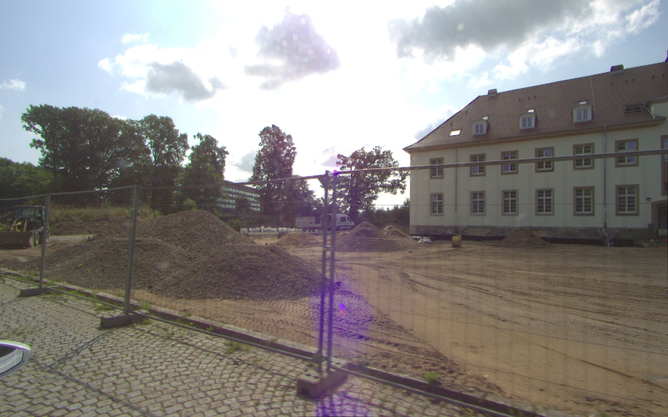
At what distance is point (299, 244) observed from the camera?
29133 millimetres

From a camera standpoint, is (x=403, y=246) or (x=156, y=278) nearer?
(x=156, y=278)

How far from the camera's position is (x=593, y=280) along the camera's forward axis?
37.8 feet

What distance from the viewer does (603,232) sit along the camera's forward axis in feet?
96.7

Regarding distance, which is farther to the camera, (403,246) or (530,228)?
(530,228)

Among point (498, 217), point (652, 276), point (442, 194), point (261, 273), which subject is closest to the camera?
point (261, 273)

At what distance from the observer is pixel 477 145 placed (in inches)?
1388

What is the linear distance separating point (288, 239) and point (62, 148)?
7840cm

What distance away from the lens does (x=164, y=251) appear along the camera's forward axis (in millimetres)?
10749

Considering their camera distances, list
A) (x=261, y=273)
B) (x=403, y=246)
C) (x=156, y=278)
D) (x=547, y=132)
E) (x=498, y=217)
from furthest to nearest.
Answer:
1. (x=498, y=217)
2. (x=547, y=132)
3. (x=403, y=246)
4. (x=156, y=278)
5. (x=261, y=273)

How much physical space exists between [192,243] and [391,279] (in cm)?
691

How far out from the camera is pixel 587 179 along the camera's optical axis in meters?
30.3

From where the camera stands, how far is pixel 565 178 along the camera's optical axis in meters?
31.2

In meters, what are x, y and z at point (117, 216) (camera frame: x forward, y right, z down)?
(40.21, -25.52, 0.15)

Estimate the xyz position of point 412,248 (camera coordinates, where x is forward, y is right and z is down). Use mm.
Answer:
(25575, 5807, 2411)

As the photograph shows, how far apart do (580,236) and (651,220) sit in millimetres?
4870

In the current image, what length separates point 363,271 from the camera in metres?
13.3

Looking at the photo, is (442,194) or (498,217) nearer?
(498,217)

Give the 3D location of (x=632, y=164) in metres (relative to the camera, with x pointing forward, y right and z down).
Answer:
(28.71, 25.04, -4.09)

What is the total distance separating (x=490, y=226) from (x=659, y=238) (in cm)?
1244

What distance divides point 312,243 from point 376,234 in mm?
8531

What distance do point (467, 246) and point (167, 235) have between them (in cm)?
2183

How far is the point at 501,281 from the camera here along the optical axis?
37.2ft
